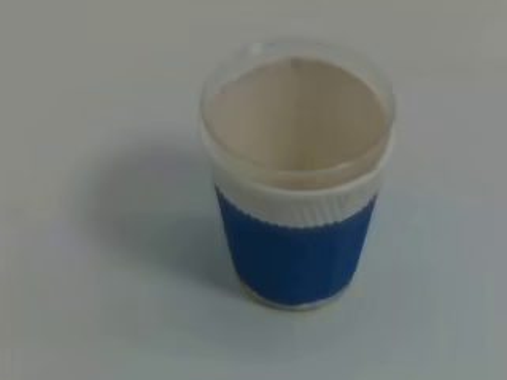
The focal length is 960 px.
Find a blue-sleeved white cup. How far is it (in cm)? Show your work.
Pixel: (299, 112)
Edges: (277, 306), (305, 42)
Size in pixels = √((305 − 277)² + (306 − 42)²) = 265 px
Physical size ≈ 11.1 cm
Distance = focal length × physical size / size in pixels = 960 × 11.1 / 265 = 40.2 cm
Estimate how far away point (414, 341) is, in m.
0.42
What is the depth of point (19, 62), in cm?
52.8
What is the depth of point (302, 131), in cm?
38.4
